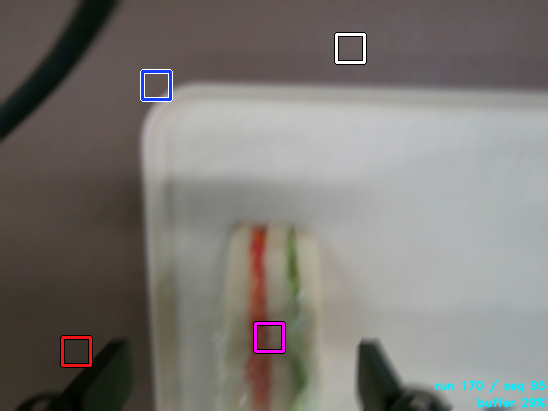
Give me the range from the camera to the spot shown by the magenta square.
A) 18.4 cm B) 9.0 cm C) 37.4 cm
A)
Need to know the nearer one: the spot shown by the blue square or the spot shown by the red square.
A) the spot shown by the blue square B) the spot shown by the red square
A)
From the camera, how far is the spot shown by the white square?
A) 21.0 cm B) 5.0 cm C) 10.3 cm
A)
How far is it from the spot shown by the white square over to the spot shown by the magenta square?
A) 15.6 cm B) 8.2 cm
A)
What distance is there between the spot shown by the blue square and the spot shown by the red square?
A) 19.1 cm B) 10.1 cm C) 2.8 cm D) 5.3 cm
A)
